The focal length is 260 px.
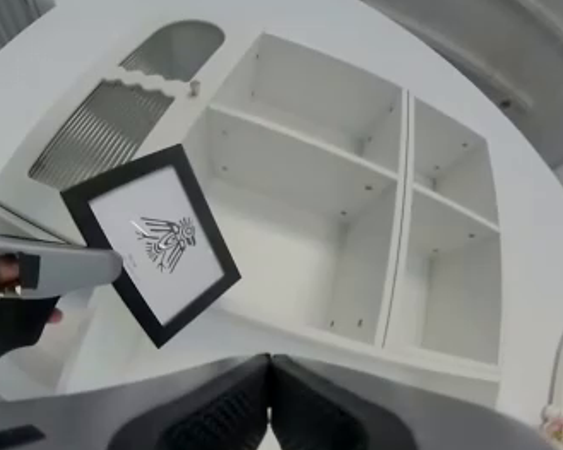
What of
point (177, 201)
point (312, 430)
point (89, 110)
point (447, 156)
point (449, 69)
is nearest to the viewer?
point (312, 430)

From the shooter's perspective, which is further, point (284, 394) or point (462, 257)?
point (462, 257)

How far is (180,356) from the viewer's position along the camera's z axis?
49.1 centimetres

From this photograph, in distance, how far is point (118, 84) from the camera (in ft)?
1.382

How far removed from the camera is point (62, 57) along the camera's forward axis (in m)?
0.675

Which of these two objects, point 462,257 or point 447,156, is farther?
point 447,156

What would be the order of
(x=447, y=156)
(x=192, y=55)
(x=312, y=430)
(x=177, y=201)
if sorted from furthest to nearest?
(x=447, y=156), (x=192, y=55), (x=177, y=201), (x=312, y=430)

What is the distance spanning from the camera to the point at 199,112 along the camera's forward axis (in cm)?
42.0

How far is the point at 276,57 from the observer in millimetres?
619

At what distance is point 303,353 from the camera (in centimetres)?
53.1

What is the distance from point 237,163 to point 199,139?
0.415 ft

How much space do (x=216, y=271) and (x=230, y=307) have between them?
0.102 meters

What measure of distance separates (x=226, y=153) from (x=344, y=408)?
551 millimetres

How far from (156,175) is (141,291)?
10.0cm

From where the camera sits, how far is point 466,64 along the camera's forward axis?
2957mm

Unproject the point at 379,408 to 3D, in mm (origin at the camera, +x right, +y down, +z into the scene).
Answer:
(29, 54, 64)

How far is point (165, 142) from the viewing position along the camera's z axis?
0.382m

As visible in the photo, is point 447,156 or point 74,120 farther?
point 447,156

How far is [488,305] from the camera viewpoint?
44.2cm

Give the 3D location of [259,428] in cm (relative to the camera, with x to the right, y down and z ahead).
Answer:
(-0.9, 9.0, 9.7)

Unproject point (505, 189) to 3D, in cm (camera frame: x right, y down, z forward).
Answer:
(98.2, -15.7, 92.1)

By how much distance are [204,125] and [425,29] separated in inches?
159.58

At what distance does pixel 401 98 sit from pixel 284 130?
0.354 metres
